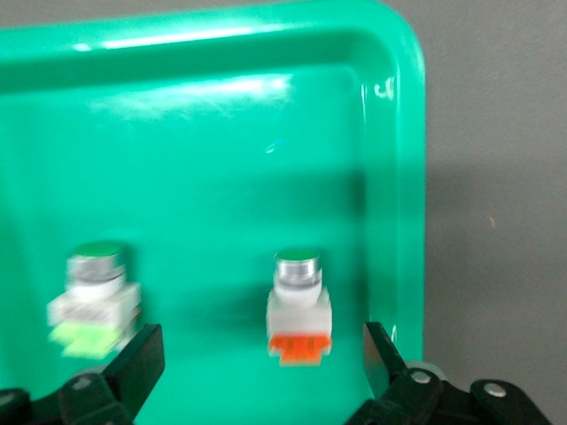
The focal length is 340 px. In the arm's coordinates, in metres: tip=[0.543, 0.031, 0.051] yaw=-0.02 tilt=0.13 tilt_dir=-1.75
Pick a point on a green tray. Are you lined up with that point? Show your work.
Green tray: pixel (221, 159)
Spot straight below the gripper: (269, 309)
Gap right in the picture ≈ -0.028 m
Gap up in the picture ≈ 0.086 m
Picture right, in the arm's axes = (cos(yaw), sin(yaw)) = (cos(-0.02), sin(-0.02)) = (1.000, -0.020)
Picture up, in the arm's axes = (-sin(yaw), cos(yaw)) = (0.020, 1.000)
Move = gap right × picture right + gap up × picture up = -0.028 × (1.000, -0.020) + 0.086 × (0.020, 1.000) = (-0.026, 0.087) m
Target = tip + move = (0.543, 0.031) + (-0.026, 0.087) = (0.517, 0.118) m
Distance to move = √((-0.026)² + 0.087²) = 0.091 m
Lined up (within 0.02 m)? 0.091 ≥ 0.02, so no
